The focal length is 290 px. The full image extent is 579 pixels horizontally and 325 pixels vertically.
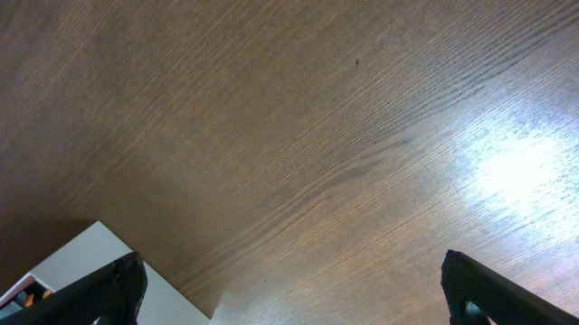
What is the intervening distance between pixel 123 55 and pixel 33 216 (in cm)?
23.7

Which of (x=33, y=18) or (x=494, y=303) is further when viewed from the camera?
(x=33, y=18)

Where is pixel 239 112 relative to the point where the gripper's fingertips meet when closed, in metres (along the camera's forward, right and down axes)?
(0.196, -0.047, -0.083)

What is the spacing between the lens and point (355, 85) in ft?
0.895

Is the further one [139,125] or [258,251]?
[258,251]

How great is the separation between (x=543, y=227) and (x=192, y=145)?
0.376 metres

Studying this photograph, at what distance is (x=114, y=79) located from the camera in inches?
11.46

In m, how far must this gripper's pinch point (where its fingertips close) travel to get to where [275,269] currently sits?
0.270

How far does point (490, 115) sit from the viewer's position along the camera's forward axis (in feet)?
0.890

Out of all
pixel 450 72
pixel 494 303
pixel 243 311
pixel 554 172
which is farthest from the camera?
pixel 243 311

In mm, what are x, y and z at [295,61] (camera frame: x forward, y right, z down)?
(271, 8, -92)

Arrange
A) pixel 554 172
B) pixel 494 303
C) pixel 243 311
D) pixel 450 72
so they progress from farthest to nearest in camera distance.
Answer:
1. pixel 243 311
2. pixel 554 172
3. pixel 450 72
4. pixel 494 303

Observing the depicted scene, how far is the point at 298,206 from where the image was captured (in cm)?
31.8

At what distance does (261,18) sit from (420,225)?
0.861ft

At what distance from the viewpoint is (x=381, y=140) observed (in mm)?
287

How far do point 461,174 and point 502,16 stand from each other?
0.471 ft

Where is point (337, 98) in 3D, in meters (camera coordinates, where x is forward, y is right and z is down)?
(0.278, 0.048, -0.059)

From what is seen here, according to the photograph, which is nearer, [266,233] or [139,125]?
[139,125]

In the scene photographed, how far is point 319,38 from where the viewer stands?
0.263 meters

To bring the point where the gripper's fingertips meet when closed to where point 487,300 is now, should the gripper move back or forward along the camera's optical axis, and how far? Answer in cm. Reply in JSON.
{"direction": "back", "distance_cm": 2.5}

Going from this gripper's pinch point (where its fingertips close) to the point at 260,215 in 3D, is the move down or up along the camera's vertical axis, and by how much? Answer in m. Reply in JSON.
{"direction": "down", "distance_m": 0.025}

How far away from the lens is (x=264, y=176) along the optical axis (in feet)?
1.017

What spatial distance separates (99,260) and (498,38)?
0.447 metres

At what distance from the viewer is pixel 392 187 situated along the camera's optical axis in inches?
11.88

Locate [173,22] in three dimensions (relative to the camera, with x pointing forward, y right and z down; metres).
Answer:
(0.269, -0.105, -0.129)

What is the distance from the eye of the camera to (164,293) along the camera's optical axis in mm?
354

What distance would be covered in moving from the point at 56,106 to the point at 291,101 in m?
0.248
